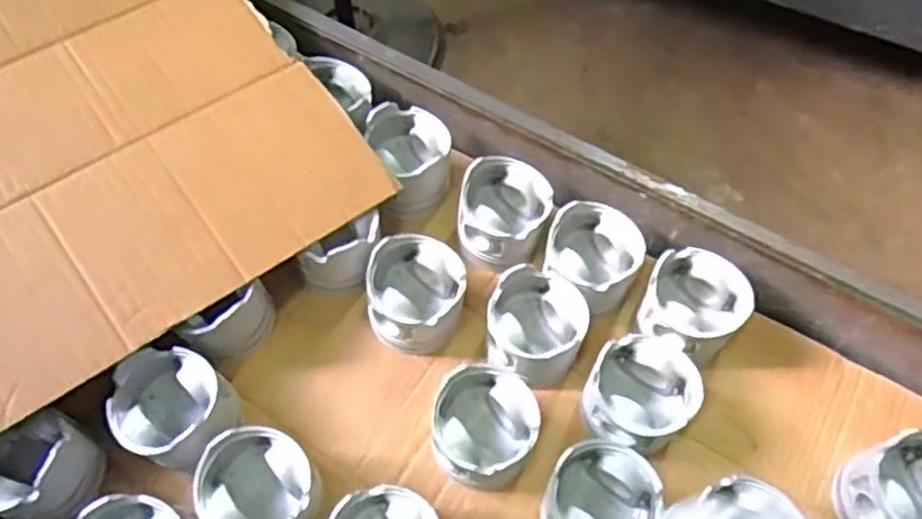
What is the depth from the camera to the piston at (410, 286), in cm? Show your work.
Edge pixels: (415, 233), (415, 354)
True size across the line of sight ≈ 12.0 cm
Size in pixels = 354 − 233 = 121 px
Focal length ≈ 720 px
Depth = focal length × true size / size in pixels = 720 × 12.0 / 121 = 71.4 cm
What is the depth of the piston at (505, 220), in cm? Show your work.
Edge pixels: (502, 155), (502, 270)
True size across the line of sight ≈ 12.1 cm
Size in pixels = 270 − 155 = 115 px
Depth = focal length × true size / size in pixels = 720 × 12.1 / 115 = 75.8 cm
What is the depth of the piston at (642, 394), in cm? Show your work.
Edge pixels: (580, 397), (704, 397)
True size across the line of sight ≈ 11.5 cm
Size in pixels = 704 − 580 = 124 px
Depth = focal length × true size / size in pixels = 720 × 11.5 / 124 = 66.8 cm
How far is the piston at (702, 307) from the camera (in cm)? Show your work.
Edge pixels: (654, 263), (749, 319)
True size across the line of sight ≈ 10.8 cm
Size in pixels = √((749 − 654)² + (319 − 263)²) = 110 px
Depth = focal length × true size / size in pixels = 720 × 10.8 / 110 = 70.7 cm
